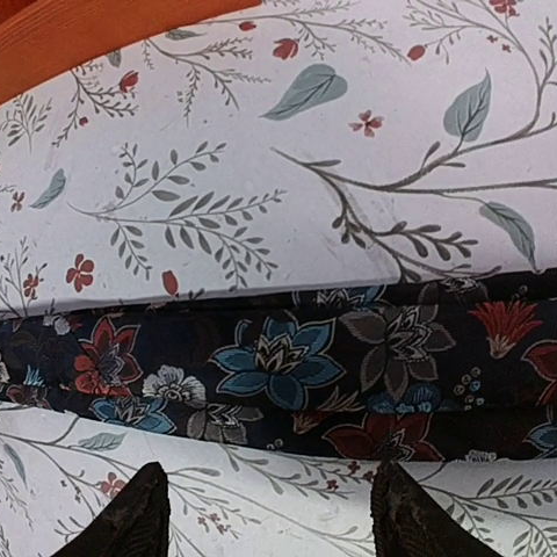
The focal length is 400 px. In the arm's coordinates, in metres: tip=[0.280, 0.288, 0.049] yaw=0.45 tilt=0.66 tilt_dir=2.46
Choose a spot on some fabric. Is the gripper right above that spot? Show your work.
Fabric: pixel (443, 370)
Spot straight below the gripper: (297, 448)
Offset right in the image ~ 0.045 m
Offset up in the image ~ 0.026 m
Image right, in the arm's axes = (cos(yaw), sin(yaw)) = (cos(0.45), sin(0.45)) = (0.900, 0.435)
Image up, in the arm's axes = (-sin(yaw), cos(yaw)) = (-0.435, 0.900)
Move = offset right * image right + offset up * image up = 0.045 * (0.900, 0.435) + 0.026 * (-0.435, 0.900) = (0.029, 0.043) m
Goal = tip + move = (0.280, 0.288) + (0.029, 0.043) = (0.309, 0.331) m
Length of the move = sqrt(0.029**2 + 0.043**2) = 0.052 m
Lined up (within 0.02 m)? 0.052 >= 0.02, so no
